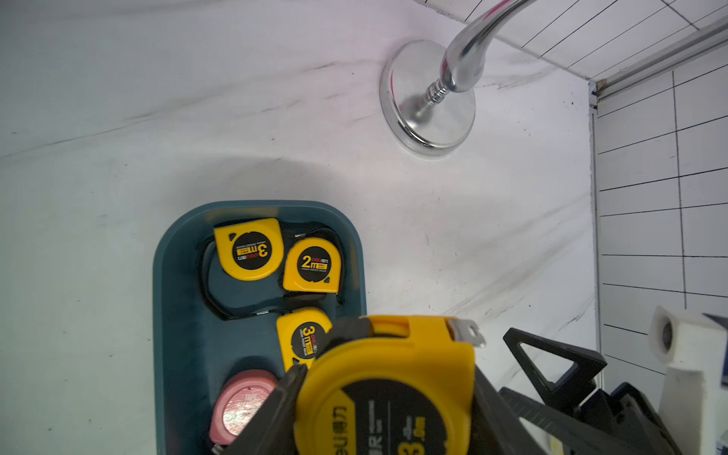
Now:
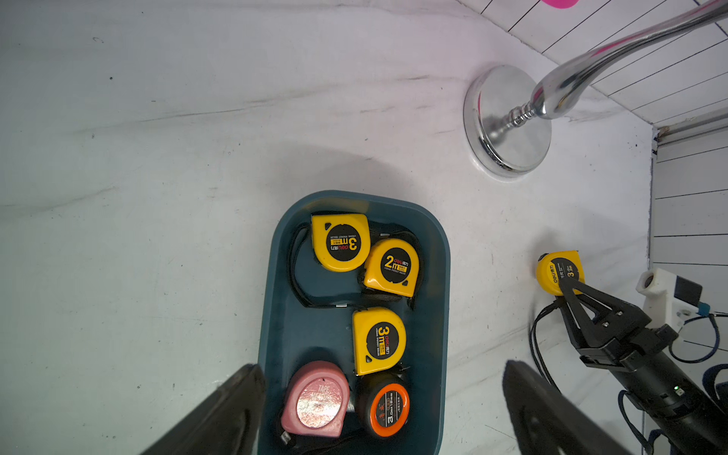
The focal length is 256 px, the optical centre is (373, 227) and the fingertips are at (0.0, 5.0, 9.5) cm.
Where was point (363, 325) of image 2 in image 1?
[287, 328]
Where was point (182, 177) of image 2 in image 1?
[63, 209]
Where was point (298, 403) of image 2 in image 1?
[224, 415]
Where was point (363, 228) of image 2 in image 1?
[273, 233]
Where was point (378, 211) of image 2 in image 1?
[288, 212]
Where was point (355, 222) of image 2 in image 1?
[263, 228]
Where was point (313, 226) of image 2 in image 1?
[217, 239]
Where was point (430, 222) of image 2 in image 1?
[338, 219]
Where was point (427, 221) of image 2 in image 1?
[335, 217]
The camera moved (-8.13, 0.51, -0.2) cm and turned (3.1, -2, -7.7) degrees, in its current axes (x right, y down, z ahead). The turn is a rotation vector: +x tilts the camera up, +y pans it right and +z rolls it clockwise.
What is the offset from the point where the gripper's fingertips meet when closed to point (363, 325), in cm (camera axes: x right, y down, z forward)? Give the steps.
In image 1: (287, 328)
Lens distortion: small
Without the rotation = (287, 328) rotated by (-3.1, 2, 7.7) degrees = (281, 331)
Parallax in x = 281 − 363 = -82 px
Pixels from centre = 281 − 373 = -92 px
Depth = (focal length × move right − pixels from centre × move ahead) ÷ parallax = (256 × (-8.13) − (-92) × (-0.2)) ÷ (-82) = (-2081.28 − 18.4) ÷ (-82) = -2099.68 ÷ (-82) = 25.6 cm
Right of the camera ≈ -1.0 cm
Down from the camera ≈ 9.1 cm
From the fingertips = (right, down, depth) − fingertips = (-1.0, 9.1, 25.6) − (0.0, 5.0, 9.5) = (-1.0, 4.1, 16.1) cm
Between the fingers? no
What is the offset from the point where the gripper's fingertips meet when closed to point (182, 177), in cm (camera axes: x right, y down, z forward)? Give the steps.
In image 1: (63, 209)
Lens distortion: small
Without the rotation = (63, 209) rotated by (-3.1, 2, 7.7) degrees = (90, 184)
Parallax in x = 90 − 182 = -92 px
Pixels from centre = 90 − 373 = -283 px
Depth = (focal length × move right − pixels from centre × move ahead) ÷ parallax = (256 × (-8.13) − (-283) × (-0.2)) ÷ (-92) = (-2081.28 − 56.6) ÷ (-92) = -2137.88 ÷ (-92) = 23.2 cm
Right of the camera ≈ -17.4 cm
Down from the camera ≈ -4.3 cm
From the fingertips = (right, down, depth) − fingertips = (-17.4, -4.3, 23.2) − (0.0, 5.0, 9.5) = (-17.4, -9.3, 13.7) cm
Between the fingers? no
